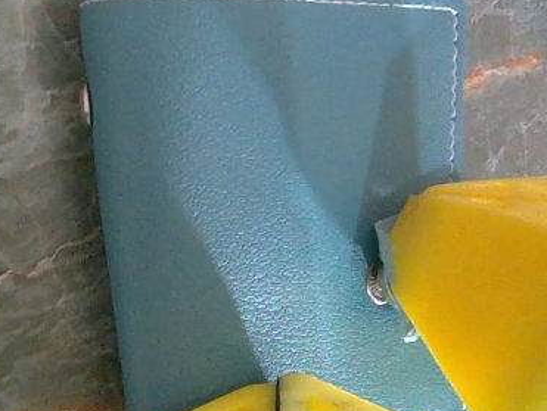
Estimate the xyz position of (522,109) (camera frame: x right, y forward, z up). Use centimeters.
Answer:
(7.6, 17.4, 2.9)

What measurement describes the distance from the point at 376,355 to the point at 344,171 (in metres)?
0.04

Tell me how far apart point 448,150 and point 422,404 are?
0.05m

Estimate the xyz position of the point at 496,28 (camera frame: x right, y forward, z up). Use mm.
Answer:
(62, 160, 50)

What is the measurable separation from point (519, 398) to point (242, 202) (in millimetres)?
46

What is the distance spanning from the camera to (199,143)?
82 mm

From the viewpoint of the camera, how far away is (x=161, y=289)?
0.08 metres

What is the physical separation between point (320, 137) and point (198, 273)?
2.9 centimetres

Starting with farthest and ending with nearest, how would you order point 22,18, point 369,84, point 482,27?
point 482,27, point 369,84, point 22,18

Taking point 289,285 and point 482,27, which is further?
point 482,27

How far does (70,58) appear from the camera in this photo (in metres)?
0.08

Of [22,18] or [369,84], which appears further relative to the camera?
[369,84]

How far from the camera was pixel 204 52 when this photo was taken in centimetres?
7.9

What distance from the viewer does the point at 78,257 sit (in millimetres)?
86

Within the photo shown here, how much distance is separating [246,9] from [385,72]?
0.099 ft

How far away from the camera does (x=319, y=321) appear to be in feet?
0.32

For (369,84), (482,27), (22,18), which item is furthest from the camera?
(482,27)

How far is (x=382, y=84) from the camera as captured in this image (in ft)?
0.33

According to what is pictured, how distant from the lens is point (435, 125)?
0.362 feet

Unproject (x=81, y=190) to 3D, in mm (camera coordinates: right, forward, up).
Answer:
(-28, 86, 2)

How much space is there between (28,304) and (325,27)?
2.38 inches

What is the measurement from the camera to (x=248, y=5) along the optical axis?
8.2cm

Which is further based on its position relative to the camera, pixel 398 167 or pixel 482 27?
pixel 482 27
